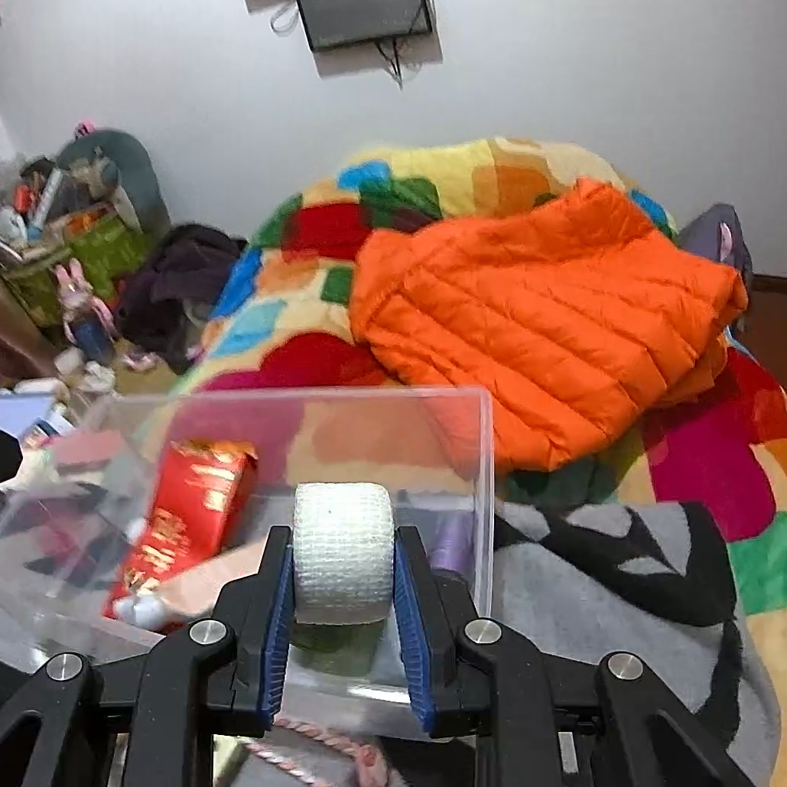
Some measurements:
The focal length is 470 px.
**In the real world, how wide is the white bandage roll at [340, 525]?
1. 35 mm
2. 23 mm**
2

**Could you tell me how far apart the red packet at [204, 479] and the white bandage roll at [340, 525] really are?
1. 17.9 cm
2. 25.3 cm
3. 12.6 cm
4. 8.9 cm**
1

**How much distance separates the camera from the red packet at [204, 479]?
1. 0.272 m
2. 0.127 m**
1

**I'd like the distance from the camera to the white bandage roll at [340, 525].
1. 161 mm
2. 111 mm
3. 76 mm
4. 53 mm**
2

